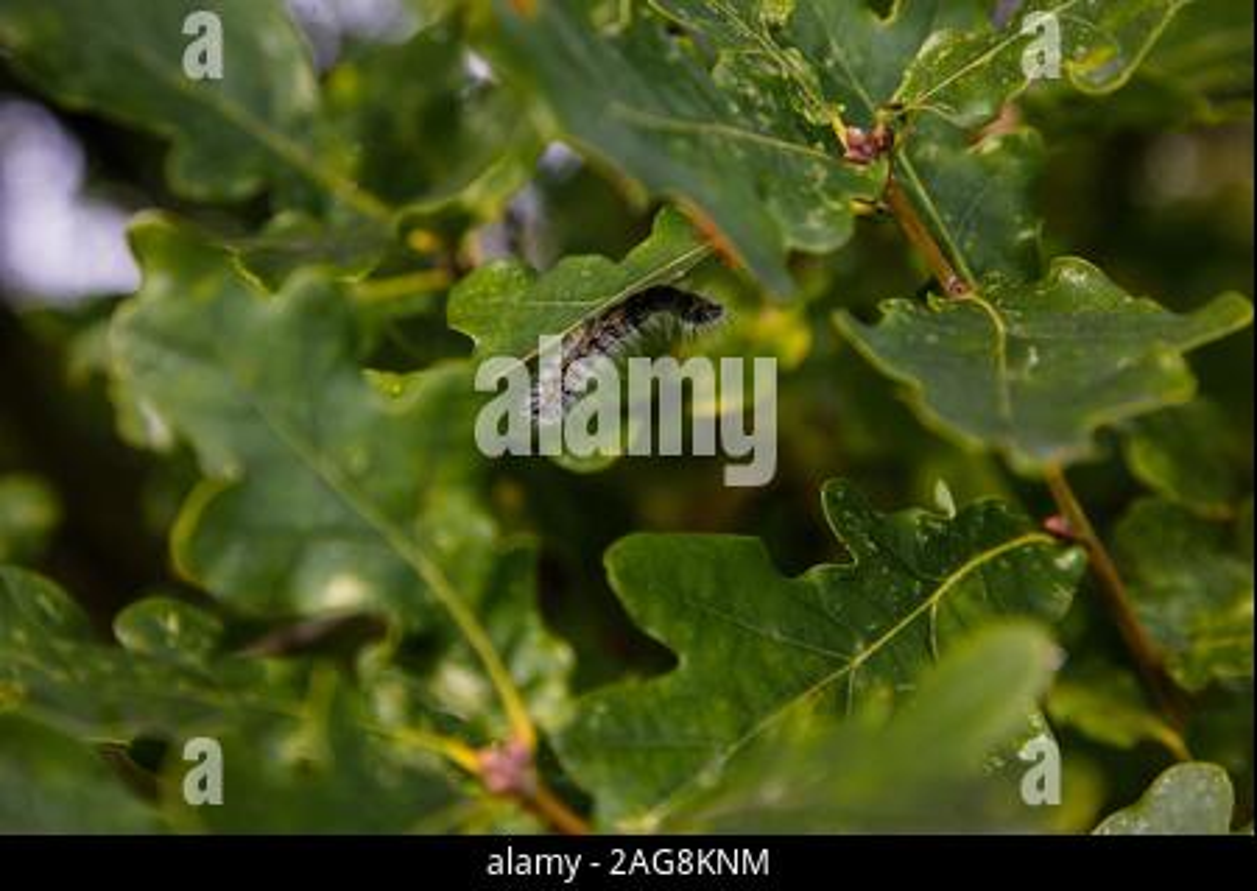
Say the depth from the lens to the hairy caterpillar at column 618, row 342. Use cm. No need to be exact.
38 centimeters from the camera.

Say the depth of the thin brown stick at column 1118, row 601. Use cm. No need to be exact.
40 centimeters from the camera.

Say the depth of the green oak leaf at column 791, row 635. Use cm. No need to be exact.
34 centimeters from the camera.

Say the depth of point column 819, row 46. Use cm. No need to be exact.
36 centimeters from the camera.

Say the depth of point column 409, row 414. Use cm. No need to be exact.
31 centimeters from the camera.

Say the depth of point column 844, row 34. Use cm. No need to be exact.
36 centimeters from the camera.

